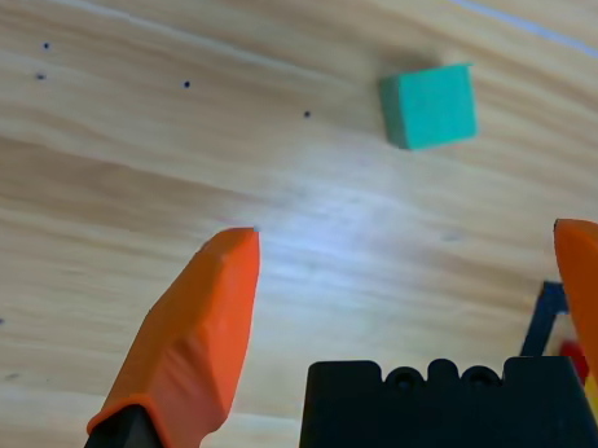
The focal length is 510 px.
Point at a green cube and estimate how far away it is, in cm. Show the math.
Position in the image: (427, 106)
Opposite edges: (422, 71), (436, 145)
Span in pixels = √((436 - 422)² + (145 - 71)²) = 75 px
True span ≈ 3.9 cm
Depth = focal length · true span / span in pixels = 510 · 3.9 / 75 = 26.5 cm
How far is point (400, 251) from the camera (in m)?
0.327
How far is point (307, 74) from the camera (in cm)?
29.0
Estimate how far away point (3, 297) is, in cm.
27.8
